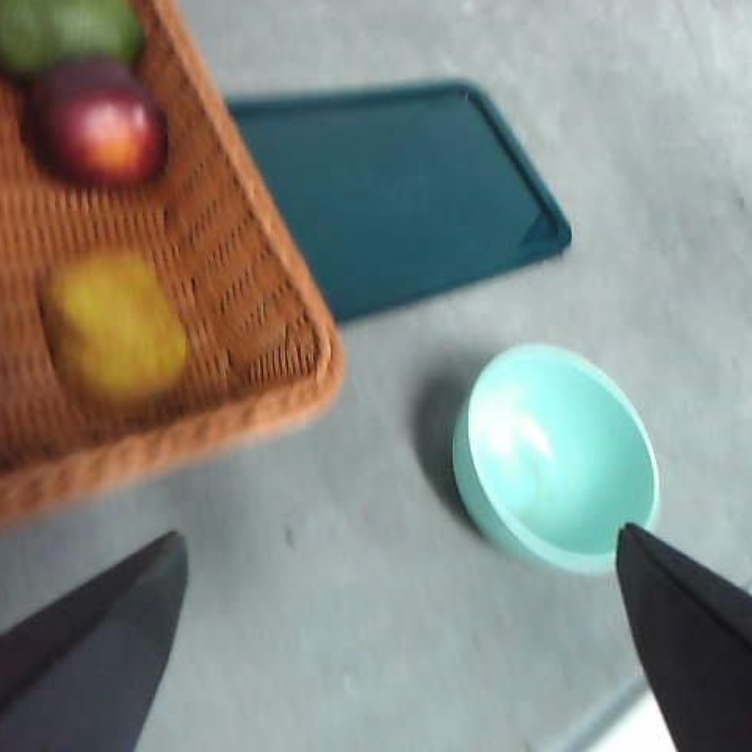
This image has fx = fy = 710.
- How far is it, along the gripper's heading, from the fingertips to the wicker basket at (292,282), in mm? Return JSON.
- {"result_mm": 232}
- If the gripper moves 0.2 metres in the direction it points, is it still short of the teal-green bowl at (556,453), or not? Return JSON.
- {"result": true}
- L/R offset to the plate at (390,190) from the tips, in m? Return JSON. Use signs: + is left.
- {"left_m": 0.011}
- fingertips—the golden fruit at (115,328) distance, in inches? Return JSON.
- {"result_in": 8.8}
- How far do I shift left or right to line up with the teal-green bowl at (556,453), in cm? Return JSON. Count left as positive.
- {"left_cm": -9.4}
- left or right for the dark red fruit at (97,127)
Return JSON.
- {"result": "left"}
